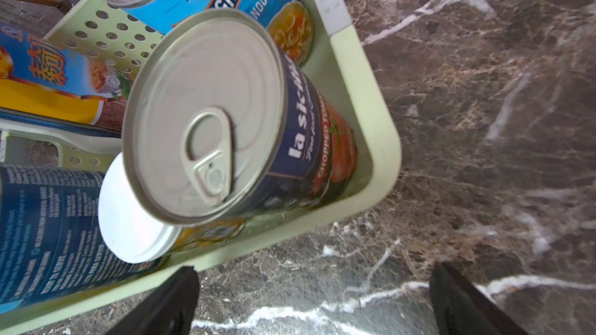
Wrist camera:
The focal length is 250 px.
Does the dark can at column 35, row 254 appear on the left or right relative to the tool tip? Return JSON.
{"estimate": "left"}
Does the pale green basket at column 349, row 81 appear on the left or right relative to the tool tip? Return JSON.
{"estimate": "right"}
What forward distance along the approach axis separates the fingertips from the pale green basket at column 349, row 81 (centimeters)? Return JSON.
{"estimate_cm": 3.3}
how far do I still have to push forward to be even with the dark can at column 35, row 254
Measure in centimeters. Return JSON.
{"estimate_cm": 3.3}
